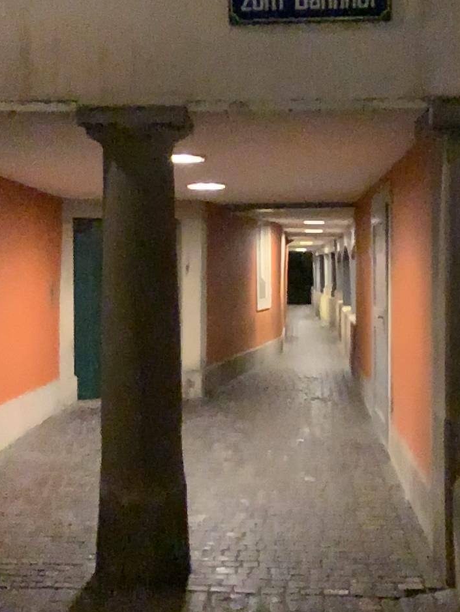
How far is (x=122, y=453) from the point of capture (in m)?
4.92

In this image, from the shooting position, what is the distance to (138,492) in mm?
4894

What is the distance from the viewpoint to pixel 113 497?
4954 mm

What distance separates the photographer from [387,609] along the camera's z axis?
14.6ft

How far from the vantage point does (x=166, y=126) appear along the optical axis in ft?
16.1

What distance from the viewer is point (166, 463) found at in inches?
194

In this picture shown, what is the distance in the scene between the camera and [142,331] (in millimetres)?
4884

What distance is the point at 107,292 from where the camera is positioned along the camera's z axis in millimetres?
4981

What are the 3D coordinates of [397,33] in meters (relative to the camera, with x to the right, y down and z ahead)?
(0.77, -1.26, 4.72)

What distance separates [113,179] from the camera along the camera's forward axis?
4.94 meters
